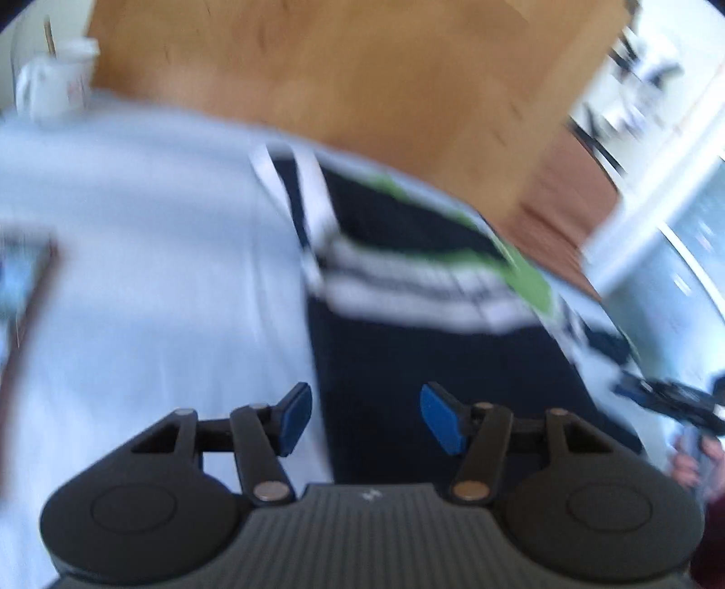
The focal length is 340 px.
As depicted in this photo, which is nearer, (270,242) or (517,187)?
(270,242)

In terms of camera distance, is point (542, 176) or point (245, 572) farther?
point (542, 176)

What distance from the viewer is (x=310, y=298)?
202 millimetres

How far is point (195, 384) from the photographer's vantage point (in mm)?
137

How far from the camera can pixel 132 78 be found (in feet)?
0.928

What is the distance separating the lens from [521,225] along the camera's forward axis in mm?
561

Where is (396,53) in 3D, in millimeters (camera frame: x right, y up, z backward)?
(34, 338, -343)

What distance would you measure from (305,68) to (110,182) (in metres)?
0.297

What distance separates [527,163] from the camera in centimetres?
48.0

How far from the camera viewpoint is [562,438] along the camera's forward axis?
0.073 meters

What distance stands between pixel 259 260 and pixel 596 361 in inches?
15.88

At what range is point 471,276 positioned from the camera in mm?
307

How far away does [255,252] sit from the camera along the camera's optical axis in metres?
0.204

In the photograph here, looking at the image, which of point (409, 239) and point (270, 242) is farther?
point (409, 239)

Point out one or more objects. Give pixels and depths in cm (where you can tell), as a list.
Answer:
- white mug (59, 77)
- pale blue cloth (149, 253): 16.3 cm
- garment (434, 345)
- tabletop (363, 72): 35.9 cm

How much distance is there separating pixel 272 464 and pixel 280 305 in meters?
0.132

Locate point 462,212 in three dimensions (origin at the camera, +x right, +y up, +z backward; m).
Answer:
(0.136, 0.146, -0.466)

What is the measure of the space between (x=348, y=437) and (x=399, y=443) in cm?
2.7
